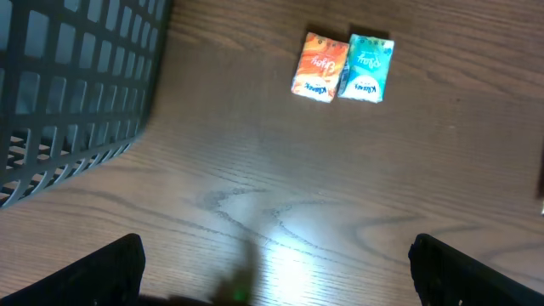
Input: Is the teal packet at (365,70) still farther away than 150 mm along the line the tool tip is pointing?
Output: yep
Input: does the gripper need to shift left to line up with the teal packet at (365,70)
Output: nope
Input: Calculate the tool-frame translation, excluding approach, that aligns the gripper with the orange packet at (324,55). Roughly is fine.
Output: Move the gripper 6 cm right and 3 cm up.
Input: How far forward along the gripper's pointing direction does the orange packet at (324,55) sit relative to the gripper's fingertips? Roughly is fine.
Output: Still 28 cm.
